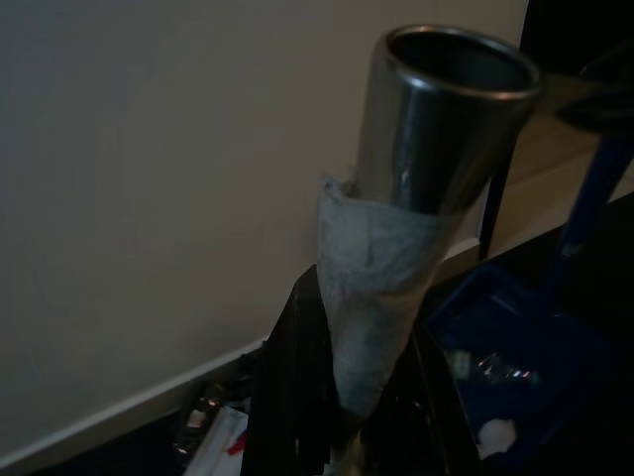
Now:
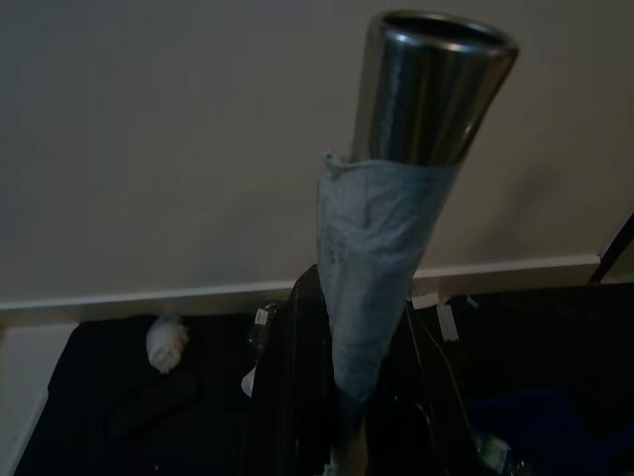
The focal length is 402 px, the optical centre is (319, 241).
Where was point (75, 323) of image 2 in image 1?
out of view
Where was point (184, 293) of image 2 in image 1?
[19, 454]
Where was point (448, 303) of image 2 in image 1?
hidden
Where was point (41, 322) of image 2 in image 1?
out of view
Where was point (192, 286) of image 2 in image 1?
[26, 442]
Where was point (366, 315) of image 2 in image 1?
on the gripper
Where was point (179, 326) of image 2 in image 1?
out of view
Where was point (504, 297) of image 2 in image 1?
hidden
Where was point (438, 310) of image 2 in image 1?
hidden
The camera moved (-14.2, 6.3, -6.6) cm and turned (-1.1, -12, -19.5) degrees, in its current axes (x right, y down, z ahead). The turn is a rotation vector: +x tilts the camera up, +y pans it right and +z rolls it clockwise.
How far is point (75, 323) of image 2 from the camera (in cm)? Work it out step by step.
Same point in image 1: out of view, so can't triangulate
Depth by eye ≈ 82.6 cm
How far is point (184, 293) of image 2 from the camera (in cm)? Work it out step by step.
Same point in image 1: (19, 454)
Lens distortion: small
With the camera's turn undone = (19, 454) rotated by (1.1, 12, 19.5) degrees = (91, 334)
Shift in x = 91 − 184 = -93 px
Pixels from centre = 91 − 319 = -228 px
Depth = (focal length × move right − pixels from centre × move ahead) ÷ shift = (402 × (-14.2) − (-228) × (-6.6)) ÷ (-93) = (-5708.4 − 1504.8) ÷ (-93) = -7213.2 ÷ (-93) = 77.6 cm
